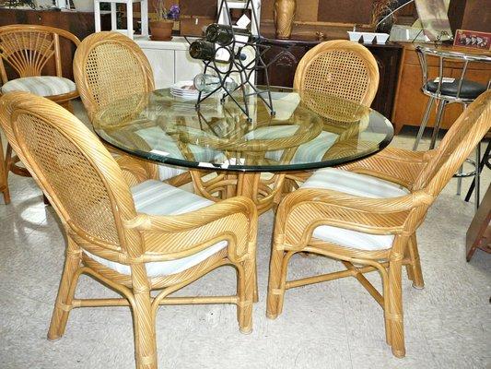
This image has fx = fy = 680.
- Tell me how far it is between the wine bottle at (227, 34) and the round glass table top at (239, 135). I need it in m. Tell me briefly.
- ~0.46 m
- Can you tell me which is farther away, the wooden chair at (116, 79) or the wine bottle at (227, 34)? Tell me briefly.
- Looks like the wooden chair.
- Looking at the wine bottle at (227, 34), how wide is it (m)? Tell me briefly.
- 0.08 m, roughly.
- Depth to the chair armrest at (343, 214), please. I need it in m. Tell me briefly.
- 2.54 m.
